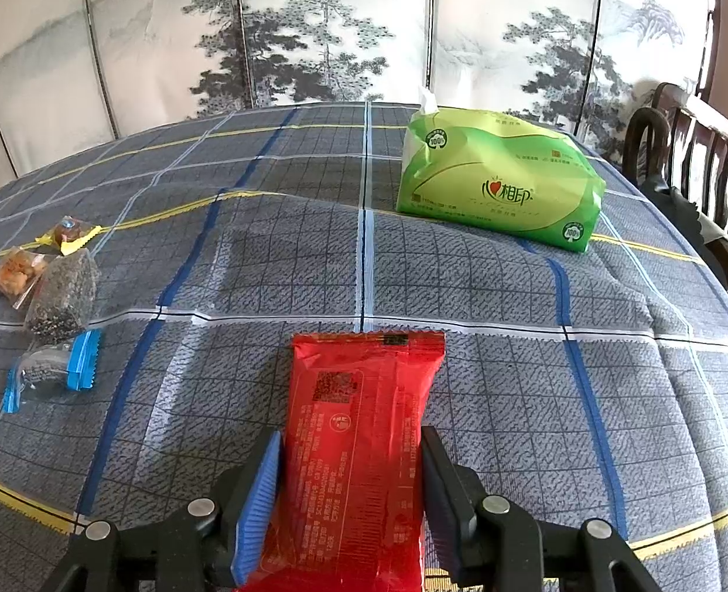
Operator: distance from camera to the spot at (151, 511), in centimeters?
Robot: 9.1 cm
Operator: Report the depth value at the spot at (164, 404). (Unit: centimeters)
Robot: 11.9 cm
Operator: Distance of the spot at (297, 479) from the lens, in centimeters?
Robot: 9.7 cm
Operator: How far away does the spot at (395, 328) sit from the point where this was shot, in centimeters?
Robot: 15.1 cm
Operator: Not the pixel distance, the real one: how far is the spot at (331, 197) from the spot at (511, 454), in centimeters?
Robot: 19.5 cm
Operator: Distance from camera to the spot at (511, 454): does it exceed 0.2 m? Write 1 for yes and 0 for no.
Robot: 0
